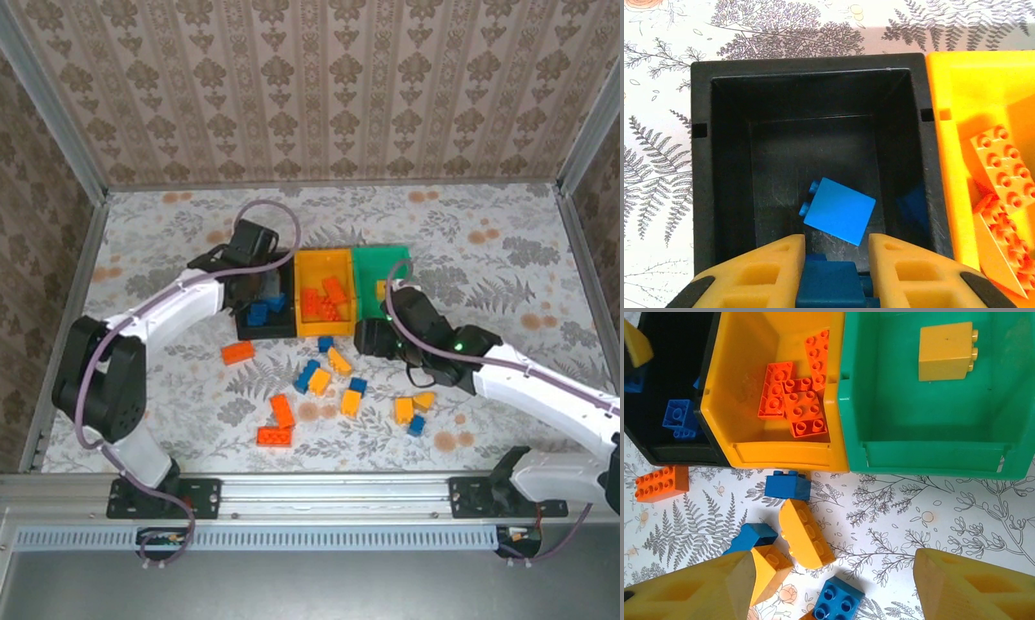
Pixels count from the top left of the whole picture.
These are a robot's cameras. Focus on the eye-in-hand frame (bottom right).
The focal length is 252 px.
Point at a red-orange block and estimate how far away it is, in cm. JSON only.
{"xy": [661, 484], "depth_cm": 29.3}
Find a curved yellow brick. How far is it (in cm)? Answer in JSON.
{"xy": [805, 533], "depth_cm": 20.6}
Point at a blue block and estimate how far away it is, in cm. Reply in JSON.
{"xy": [787, 485], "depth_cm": 22.1}
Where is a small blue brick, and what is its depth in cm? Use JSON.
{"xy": [838, 601], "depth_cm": 19.7}
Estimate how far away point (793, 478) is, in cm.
22.1
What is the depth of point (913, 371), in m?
0.232
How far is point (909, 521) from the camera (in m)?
0.210
